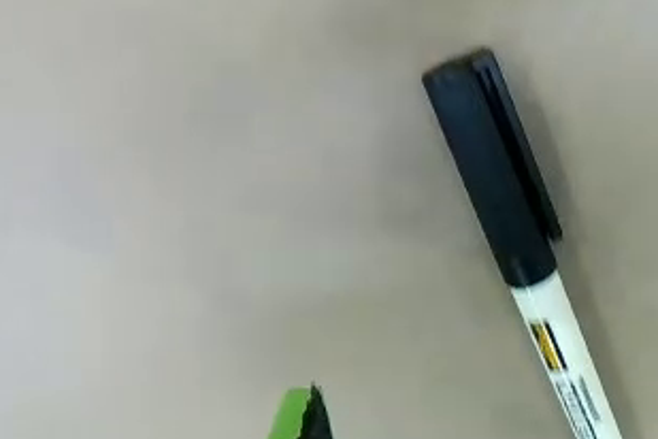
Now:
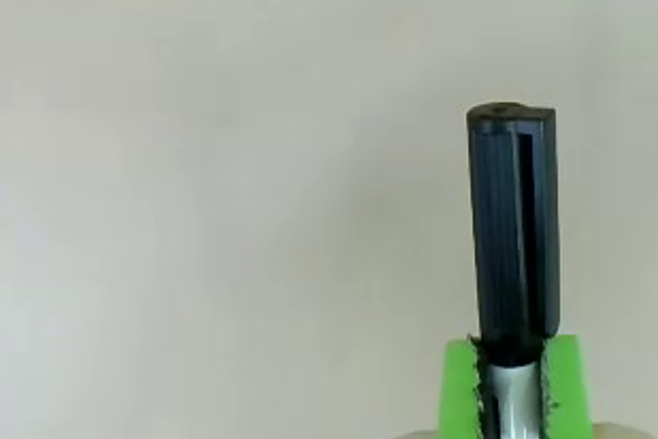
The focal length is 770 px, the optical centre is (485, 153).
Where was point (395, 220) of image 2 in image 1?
[357, 326]
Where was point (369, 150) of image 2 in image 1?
[331, 227]
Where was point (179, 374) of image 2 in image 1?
out of view
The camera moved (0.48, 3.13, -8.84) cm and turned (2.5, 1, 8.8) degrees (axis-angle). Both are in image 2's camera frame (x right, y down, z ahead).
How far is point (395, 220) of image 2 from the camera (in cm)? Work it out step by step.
Match in image 1: (357, 326)
Lens distortion: small
Without the rotation = (357, 326) rotated by (-2.5, -1, -8.8) degrees = (373, 381)
Shift in y = 381 - 220 = 161 px
Pixels from centre = 381 - 153 = 228 px
Depth = (focal length * move down - pixels from centre * move ahead) / shift = (770 * 3.13 - 228 * (-8.84)) / 161 = (2410.1 - (-2015.52)) / 161 = 4425.62 / 161 = 27.5 cm
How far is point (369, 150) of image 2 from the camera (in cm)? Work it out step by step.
Match in image 1: (331, 227)
Lens distortion: small
Without the rotation = (331, 227) rotated by (-2.5, -1, -8.8) degrees = (332, 285)
Shift in y = 285 - 150 = 135 px
Pixels from centre = 285 - 153 = 132 px
Depth = (focal length * move down - pixels from centre * move ahead) / shift = (770 * 3.13 - 132 * (-8.84)) / 135 = (2410.1 - (-1166.88)) / 135 = 3576.98 / 135 = 26.5 cm
